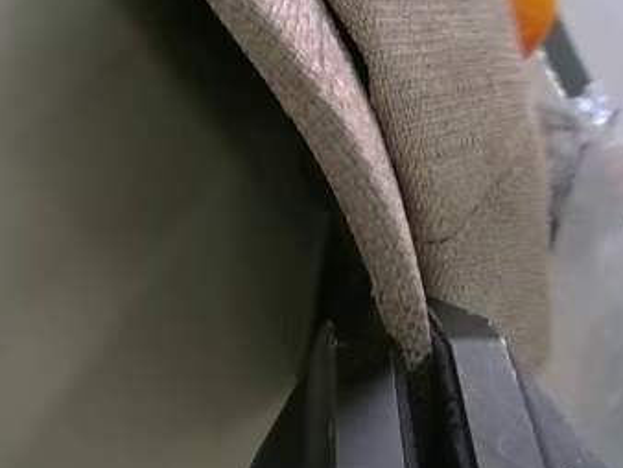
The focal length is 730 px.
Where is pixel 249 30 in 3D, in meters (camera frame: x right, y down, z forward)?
(-0.007, -0.022, 0.081)

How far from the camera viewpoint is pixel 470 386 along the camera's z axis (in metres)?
0.071

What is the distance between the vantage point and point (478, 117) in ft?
0.385

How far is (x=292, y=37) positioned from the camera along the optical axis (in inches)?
3.19

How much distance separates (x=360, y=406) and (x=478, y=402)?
0.011 meters

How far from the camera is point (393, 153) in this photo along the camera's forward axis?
0.097 metres

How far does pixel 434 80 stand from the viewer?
0.110 m

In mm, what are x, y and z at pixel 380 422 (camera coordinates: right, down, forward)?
(6, 18, 68)

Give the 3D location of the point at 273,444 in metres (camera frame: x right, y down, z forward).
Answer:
(-0.004, 0.021, 0.069)

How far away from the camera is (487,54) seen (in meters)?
0.125

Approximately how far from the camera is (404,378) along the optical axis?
0.073 meters

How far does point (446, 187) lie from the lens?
107 mm

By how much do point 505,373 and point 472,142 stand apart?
50mm

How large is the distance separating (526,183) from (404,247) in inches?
2.13

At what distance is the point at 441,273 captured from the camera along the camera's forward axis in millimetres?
107

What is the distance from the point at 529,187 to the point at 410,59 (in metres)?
0.037

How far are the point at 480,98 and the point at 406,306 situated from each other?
0.171 ft
